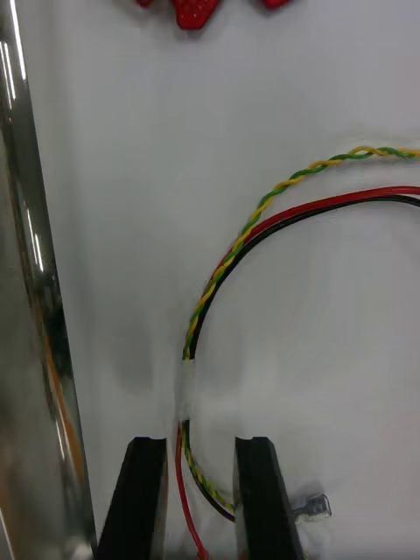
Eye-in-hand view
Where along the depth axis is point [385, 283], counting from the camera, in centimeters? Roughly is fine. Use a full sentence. From the viewpoint of this photo, point [385, 283] is 10cm away.
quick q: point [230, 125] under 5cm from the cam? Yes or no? No
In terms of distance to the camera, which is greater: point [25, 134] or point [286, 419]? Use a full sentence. Checking point [25, 134] against point [286, 419], the farther from the camera turns out to be point [286, 419].
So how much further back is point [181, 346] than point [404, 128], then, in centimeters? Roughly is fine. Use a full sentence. Relative to the camera, point [181, 346] is deeper than point [404, 128] by 2cm.
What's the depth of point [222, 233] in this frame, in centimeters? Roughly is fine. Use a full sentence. In camera coordinates, point [222, 233] has a depth of 10cm.
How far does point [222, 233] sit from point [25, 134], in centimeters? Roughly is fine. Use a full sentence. Measured point to point, point [25, 134] and point [222, 233] are 6cm apart.
